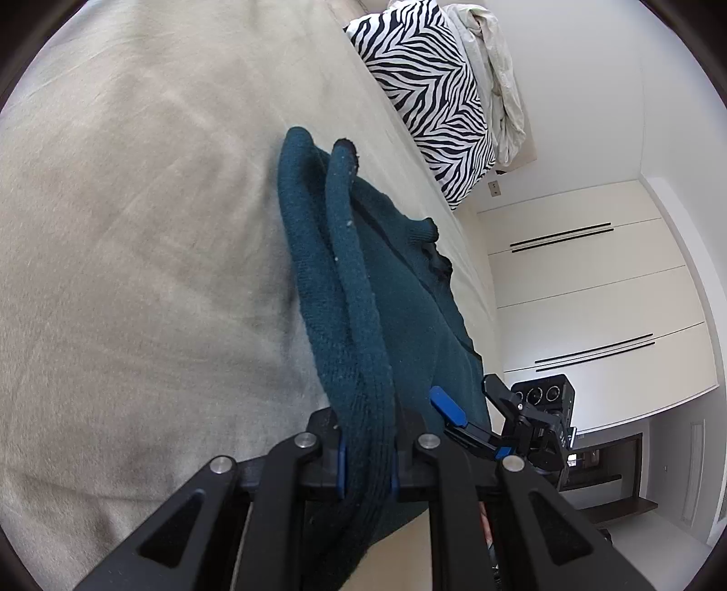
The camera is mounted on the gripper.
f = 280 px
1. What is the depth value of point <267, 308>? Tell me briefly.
Looks like 0.120m.
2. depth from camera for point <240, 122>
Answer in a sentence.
The depth is 0.113m.
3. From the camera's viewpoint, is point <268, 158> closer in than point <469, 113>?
Yes
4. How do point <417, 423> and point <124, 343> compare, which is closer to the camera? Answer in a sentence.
Point <124, 343> sits closer.
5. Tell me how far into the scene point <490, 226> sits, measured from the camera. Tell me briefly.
Estimated at 2.141m.
